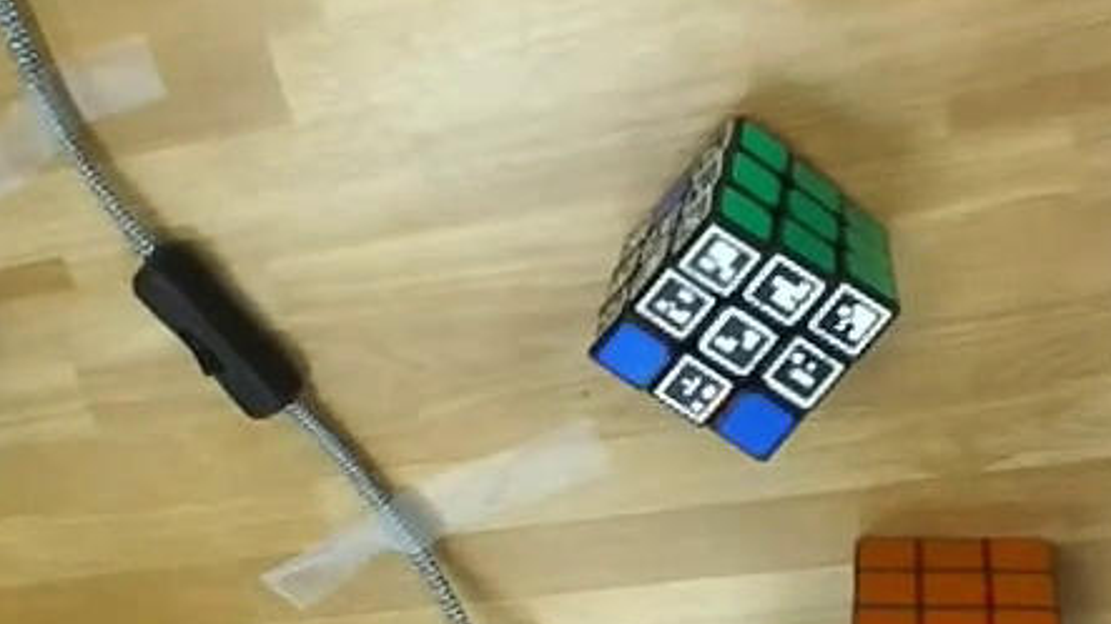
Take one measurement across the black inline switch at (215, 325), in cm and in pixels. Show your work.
Real span ≈ 6.0 cm
Opposite edges: (151, 254), (287, 405)
Span in pixels = √((287 − 151)² + (405 − 254)²) = 203 px
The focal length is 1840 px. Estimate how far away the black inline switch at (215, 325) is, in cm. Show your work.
Depth = focal length × real span ÷ span in pixels = 1840 × 6.0 ÷ 203 = 54.4 cm
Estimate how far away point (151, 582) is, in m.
0.627
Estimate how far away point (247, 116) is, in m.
0.531
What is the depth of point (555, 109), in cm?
51.1
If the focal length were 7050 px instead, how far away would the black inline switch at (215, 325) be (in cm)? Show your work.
Depth = focal length × real span ÷ span in pixels = 7050 × 6.0 ÷ 203 = 208.4 cm
